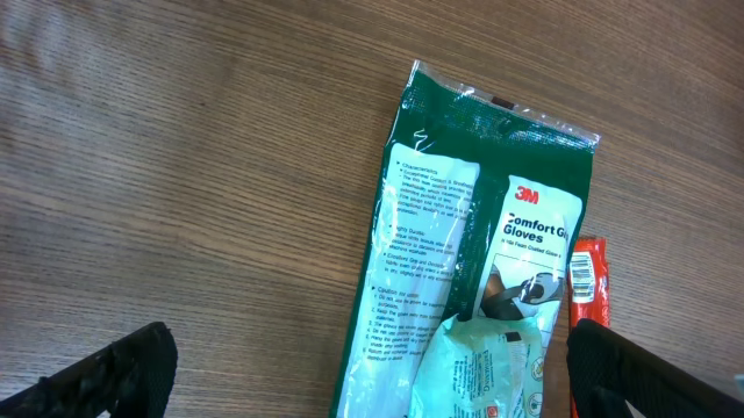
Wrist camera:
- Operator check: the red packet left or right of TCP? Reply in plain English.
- Easy: right.
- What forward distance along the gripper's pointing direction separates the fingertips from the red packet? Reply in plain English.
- Looks like 134 millimetres.
